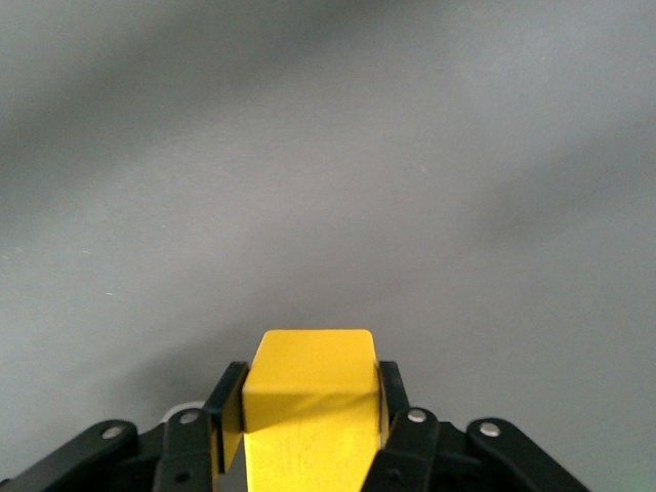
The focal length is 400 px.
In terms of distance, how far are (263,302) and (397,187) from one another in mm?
196

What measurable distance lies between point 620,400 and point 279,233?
1.430 feet

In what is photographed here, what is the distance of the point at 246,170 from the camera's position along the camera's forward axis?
405 millimetres

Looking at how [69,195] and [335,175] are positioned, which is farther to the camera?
[69,195]

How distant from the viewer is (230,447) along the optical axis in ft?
0.42

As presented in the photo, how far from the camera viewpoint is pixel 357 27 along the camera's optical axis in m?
0.35

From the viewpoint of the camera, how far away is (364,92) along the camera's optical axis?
0.37m

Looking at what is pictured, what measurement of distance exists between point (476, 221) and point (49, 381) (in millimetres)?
566

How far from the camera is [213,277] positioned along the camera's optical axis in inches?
17.57

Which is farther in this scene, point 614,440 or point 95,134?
point 614,440

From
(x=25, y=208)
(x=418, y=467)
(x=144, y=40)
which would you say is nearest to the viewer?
(x=418, y=467)

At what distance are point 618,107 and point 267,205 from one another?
1.125ft

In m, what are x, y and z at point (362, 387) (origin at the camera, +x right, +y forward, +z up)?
(0.011, 0.136, -0.048)

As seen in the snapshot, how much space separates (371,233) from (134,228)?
0.26 meters

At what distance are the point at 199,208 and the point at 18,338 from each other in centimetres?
30.9

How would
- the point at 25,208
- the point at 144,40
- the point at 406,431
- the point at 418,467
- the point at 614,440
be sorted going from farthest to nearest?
the point at 614,440, the point at 25,208, the point at 144,40, the point at 406,431, the point at 418,467

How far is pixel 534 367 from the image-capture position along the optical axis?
17.71 inches

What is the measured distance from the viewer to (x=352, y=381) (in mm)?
139

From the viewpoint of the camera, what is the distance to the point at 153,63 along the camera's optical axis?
379 millimetres

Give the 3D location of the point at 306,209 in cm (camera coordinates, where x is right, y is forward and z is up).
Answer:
(-2.5, 41.3, 3.9)

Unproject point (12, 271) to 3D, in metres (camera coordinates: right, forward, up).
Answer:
(-0.376, 0.465, -0.028)

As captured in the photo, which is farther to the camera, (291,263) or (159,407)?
(159,407)

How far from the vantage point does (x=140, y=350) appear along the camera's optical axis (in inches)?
19.17
